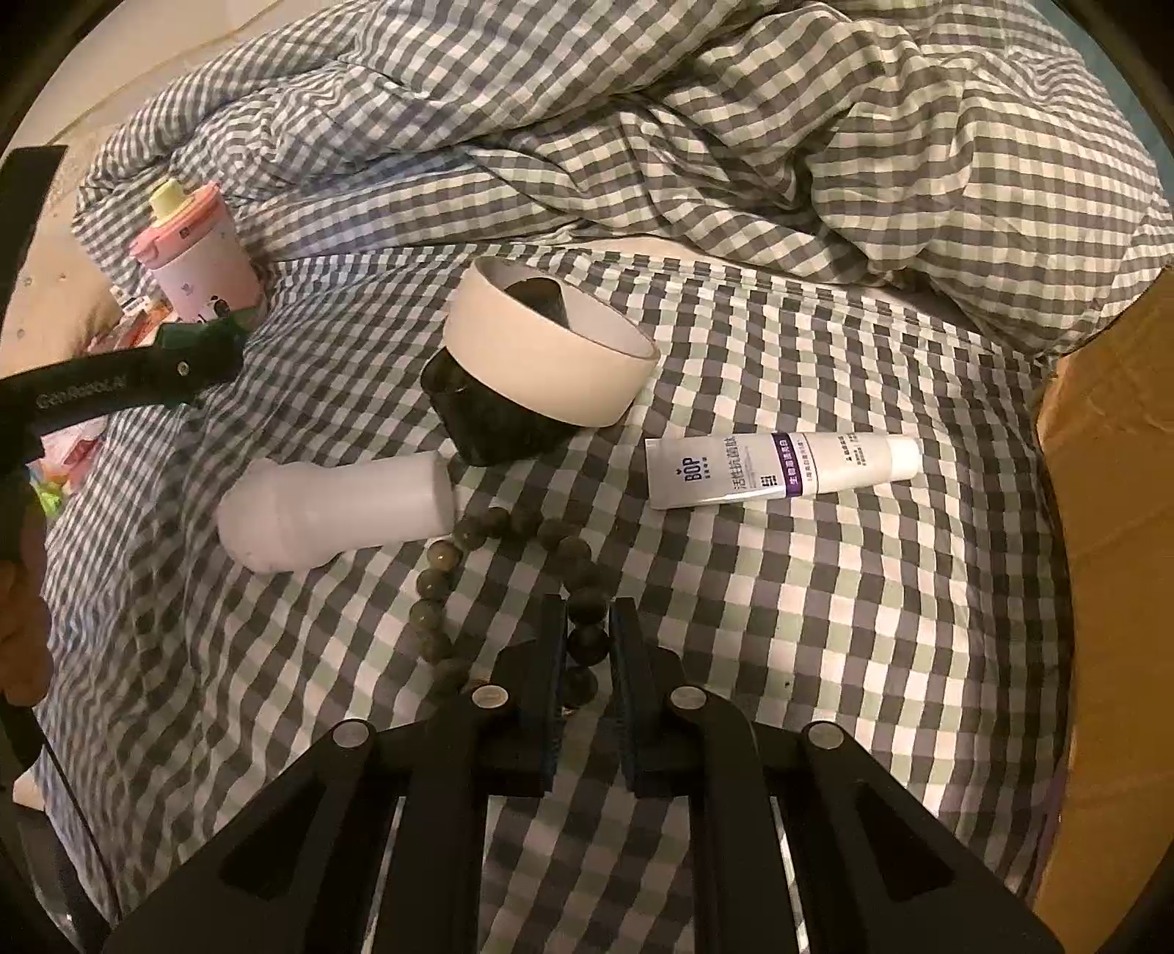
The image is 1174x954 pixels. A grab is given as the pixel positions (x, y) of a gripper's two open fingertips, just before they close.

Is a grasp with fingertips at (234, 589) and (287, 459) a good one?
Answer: Yes

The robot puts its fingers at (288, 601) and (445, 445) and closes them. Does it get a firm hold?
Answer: No

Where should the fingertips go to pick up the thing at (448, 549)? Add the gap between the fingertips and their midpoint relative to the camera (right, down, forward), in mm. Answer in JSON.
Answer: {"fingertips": [[309, 619], [354, 454]], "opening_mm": 74, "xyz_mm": [-102, 15, 159]}

